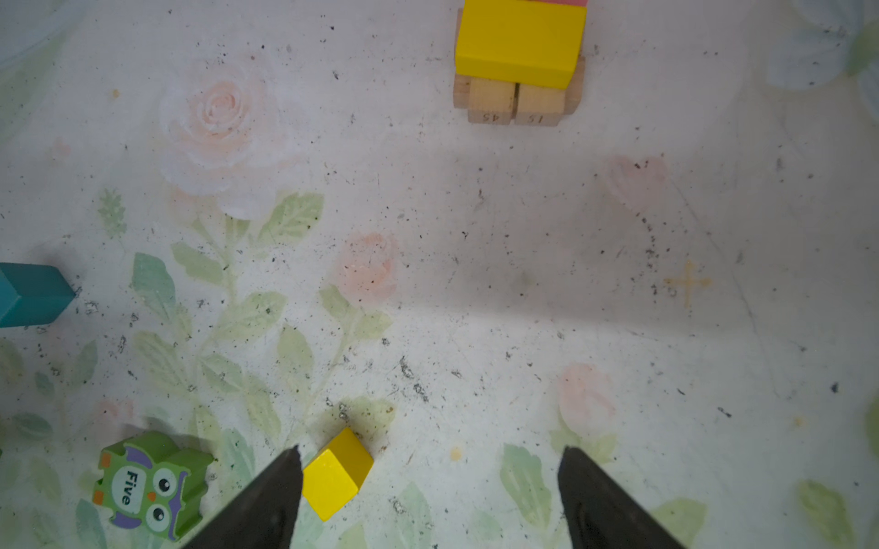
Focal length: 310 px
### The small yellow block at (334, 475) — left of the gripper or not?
yep

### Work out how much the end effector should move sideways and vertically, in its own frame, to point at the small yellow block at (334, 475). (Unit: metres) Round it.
left by 0.05, down by 0.08

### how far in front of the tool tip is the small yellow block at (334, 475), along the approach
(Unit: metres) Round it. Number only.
0.05

